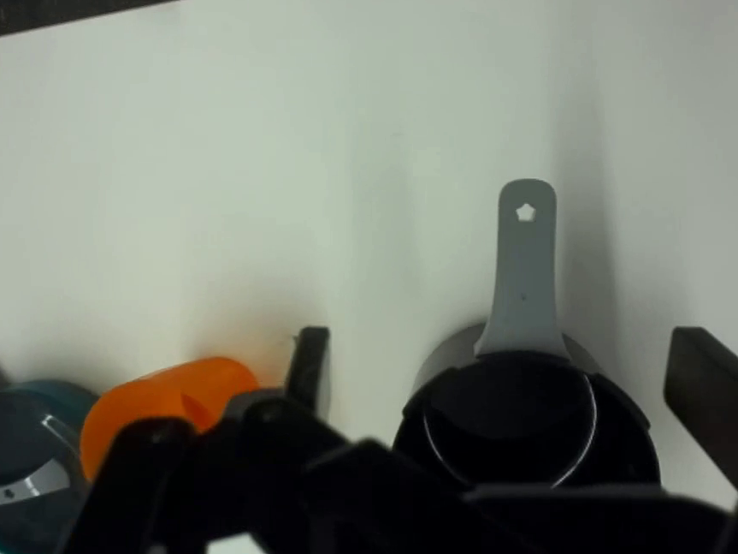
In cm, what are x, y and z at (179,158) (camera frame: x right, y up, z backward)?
(-10.8, 6.7, -35.7)

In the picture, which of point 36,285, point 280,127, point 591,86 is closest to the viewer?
point 591,86

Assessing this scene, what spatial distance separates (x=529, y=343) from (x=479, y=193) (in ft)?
0.308

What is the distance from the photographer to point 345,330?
0.360 metres

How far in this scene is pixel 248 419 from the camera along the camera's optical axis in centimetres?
11.4

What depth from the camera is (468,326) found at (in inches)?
13.67

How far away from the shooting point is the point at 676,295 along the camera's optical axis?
12.76 inches

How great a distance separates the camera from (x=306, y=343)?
146 mm

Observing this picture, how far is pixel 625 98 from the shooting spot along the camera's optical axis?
310mm

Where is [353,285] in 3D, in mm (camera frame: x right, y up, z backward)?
(-9, -5, -354)

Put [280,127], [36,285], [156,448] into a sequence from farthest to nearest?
[36,285], [280,127], [156,448]

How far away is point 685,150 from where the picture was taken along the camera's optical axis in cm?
31.0

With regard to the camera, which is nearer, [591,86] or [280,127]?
[591,86]

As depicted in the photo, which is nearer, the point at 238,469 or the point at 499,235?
the point at 238,469

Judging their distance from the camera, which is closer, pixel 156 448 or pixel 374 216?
pixel 156 448

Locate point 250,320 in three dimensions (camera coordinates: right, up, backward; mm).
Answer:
(-69, -25, -369)

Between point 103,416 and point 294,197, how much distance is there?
14.8 cm

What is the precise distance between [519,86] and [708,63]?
0.292ft

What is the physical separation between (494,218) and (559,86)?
0.074 meters

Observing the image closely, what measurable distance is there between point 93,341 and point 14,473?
0.281 feet

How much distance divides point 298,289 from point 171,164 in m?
0.102

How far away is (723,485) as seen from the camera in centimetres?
33.5

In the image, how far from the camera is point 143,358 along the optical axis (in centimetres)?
38.5
